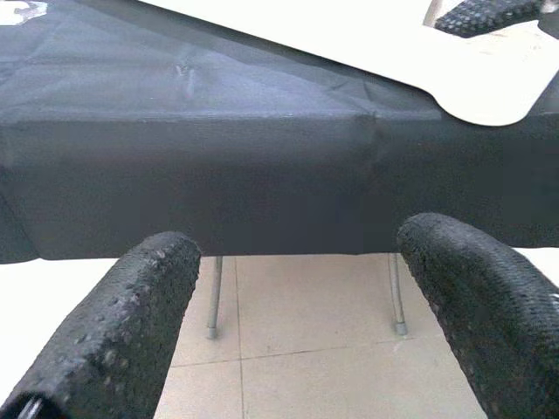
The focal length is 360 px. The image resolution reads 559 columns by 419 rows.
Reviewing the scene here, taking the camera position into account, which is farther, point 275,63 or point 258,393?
point 258,393

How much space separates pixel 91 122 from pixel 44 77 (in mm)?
72

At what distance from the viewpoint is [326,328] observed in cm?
85.2

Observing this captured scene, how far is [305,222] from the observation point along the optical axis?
0.934 feet

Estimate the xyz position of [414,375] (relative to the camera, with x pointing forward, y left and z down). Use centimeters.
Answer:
(78.5, -29.4, 38.1)

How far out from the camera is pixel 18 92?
255mm

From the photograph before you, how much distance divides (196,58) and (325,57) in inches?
4.18

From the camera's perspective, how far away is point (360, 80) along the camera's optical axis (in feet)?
0.904

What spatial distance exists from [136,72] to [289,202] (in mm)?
157

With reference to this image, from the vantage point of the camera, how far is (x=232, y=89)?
265 mm

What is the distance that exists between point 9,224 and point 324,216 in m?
0.246

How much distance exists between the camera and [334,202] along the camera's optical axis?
10.77 inches

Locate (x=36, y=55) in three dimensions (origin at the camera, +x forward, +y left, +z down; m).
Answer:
(0.287, 0.201, -0.122)

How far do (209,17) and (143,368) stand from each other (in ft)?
1.061

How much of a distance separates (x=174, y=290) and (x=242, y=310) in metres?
0.834

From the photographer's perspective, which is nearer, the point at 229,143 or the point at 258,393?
the point at 229,143

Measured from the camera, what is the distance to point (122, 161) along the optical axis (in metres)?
0.247

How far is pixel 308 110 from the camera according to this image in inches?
9.88

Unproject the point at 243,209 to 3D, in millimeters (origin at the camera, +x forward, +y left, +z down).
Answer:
(276, 31, 2)

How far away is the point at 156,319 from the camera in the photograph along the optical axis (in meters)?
0.070
